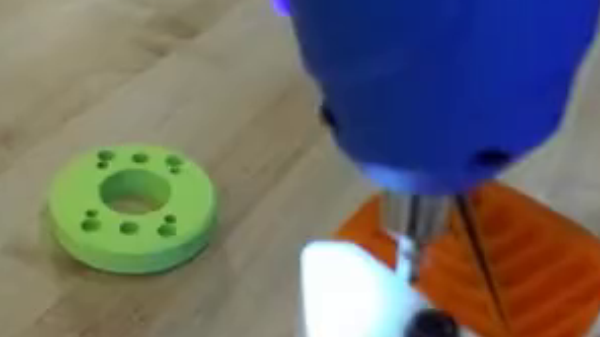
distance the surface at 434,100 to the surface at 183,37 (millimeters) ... 495
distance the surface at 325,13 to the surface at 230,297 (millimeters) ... 290
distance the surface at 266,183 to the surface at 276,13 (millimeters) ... 229
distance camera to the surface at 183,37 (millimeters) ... 574
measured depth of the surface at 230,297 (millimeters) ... 374
